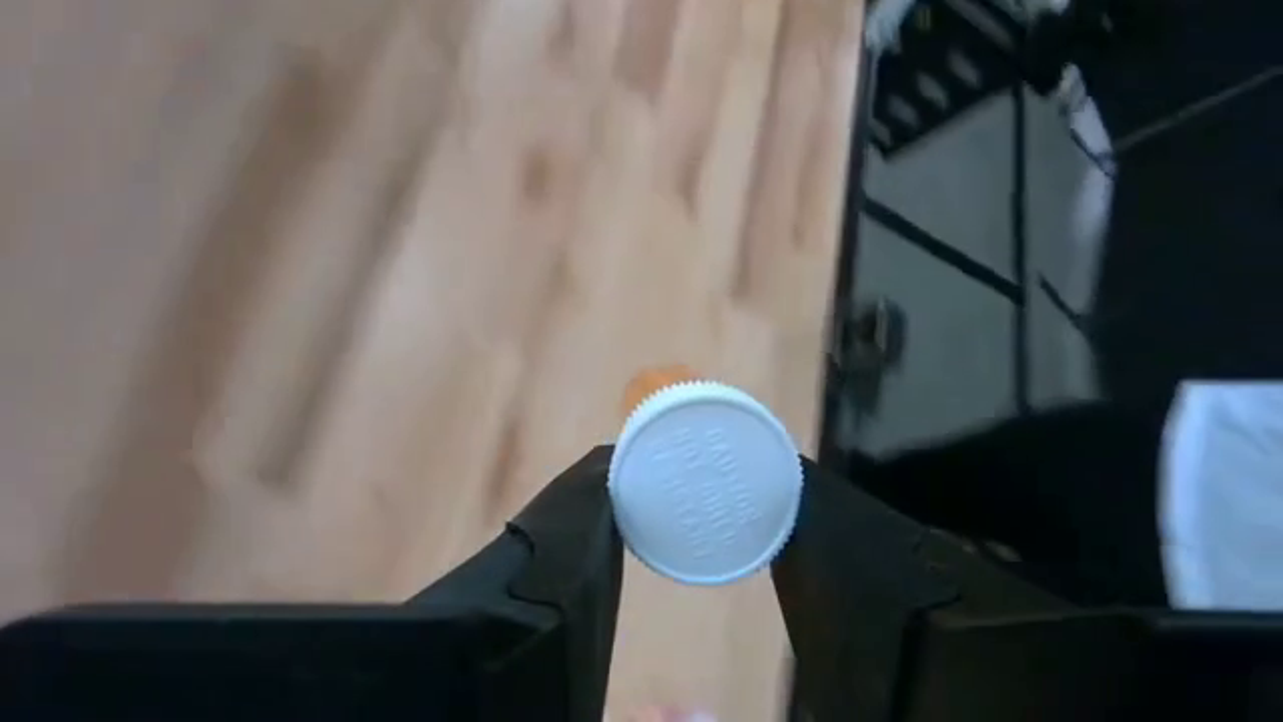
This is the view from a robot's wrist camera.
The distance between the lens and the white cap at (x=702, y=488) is 8.3 cm.
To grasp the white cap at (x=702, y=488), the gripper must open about 2.5 cm.
